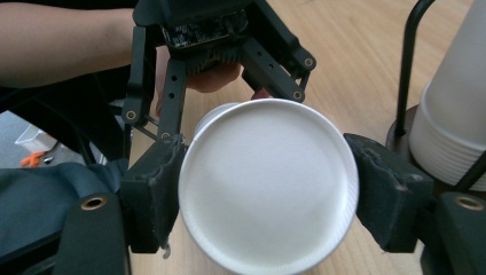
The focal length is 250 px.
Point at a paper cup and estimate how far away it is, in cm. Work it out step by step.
Location: (268, 179)
Edges: (179, 186), (357, 186)
Size in pixels = 357 - 179 = 178 px
Physical size: about 5.5 cm
Distance = focal length * physical size / size in pixels = 250 * 5.5 / 178 = 7.7 cm
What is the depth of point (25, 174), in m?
0.286
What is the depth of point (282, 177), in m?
0.079
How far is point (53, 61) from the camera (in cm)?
25.3
